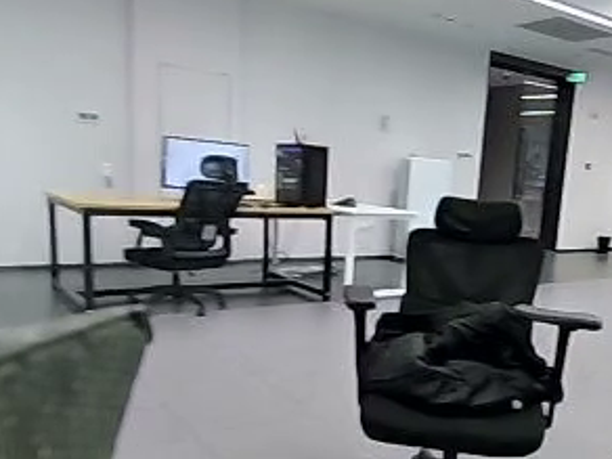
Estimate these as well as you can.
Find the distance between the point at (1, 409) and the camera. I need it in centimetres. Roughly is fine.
approx. 7 cm
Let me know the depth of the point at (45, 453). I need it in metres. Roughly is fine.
approx. 0.07 m
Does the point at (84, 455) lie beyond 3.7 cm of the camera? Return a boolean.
true
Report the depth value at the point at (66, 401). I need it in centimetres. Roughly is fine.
approx. 8 cm
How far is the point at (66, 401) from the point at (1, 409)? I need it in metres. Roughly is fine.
approx. 0.01 m
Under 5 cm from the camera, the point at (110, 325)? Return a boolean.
false
